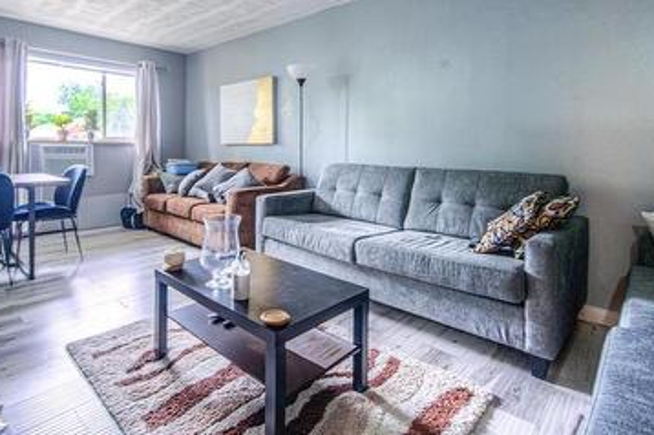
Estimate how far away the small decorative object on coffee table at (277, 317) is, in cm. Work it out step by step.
Opposite edges: (258, 317), (291, 317)
Real size ≈ 10.7 cm
Apparent size = 291 − 258 = 33 px
Focal length ≈ 380 px
Depth = focal length × real size / apparent size = 380 × 10.7 / 33 = 123.2 cm
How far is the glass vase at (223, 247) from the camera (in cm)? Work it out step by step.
Opposite edges: (225, 213), (217, 289)
Real size ≈ 34.3 cm
Apparent size = √((225 − 217)² + (289 − 213)²) = 76 px
Depth = focal length × real size / apparent size = 380 × 34.3 / 76 = 171.5 cm
